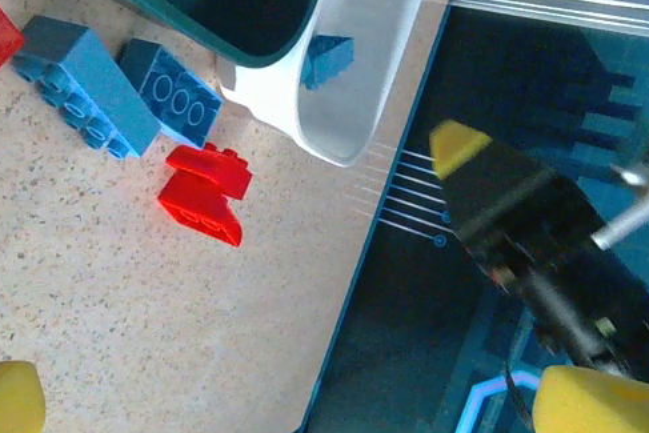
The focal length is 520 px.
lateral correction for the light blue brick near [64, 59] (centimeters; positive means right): -8.2
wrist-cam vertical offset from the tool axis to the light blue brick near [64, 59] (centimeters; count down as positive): -3.3
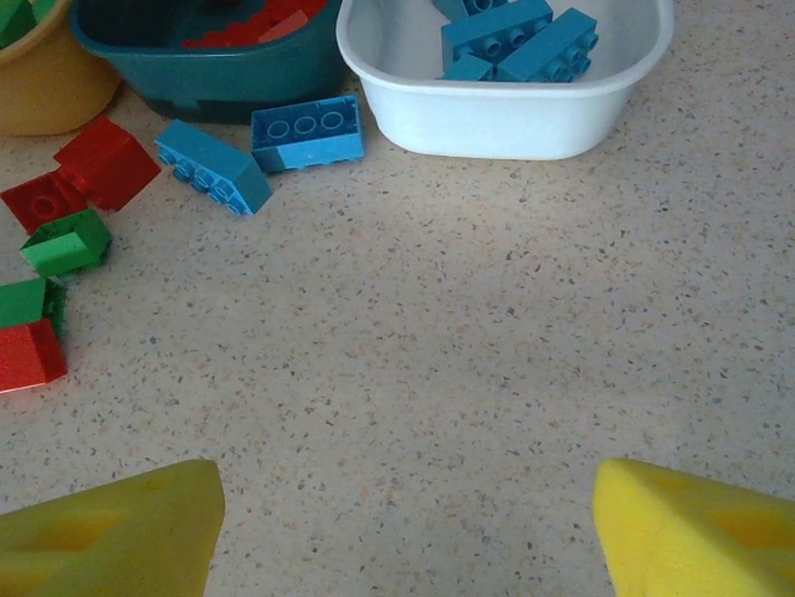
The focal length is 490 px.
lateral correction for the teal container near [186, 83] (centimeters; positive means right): -12.4
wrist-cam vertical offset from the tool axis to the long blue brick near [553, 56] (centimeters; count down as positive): -7.6
